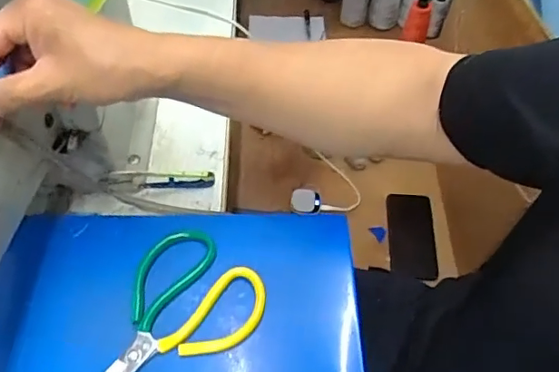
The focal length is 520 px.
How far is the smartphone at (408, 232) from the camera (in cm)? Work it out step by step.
Edge pixels: (409, 194), (416, 280)
Real size parallel to the image plane ≈ 15.9 cm
Size in the image = sqrt((416 - 409)^2 + (280 - 194)^2) = 86 px
Distance from the camera = focal length * real size / size in the image = 520 * 15.9 / 86 = 96.1 cm
